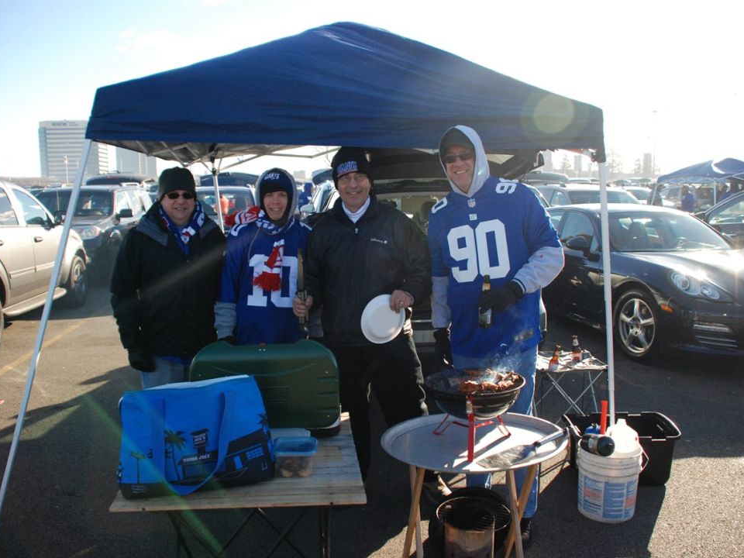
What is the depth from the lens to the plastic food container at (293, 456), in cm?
248.4
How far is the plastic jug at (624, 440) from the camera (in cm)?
350.4
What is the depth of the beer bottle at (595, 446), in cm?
341.6
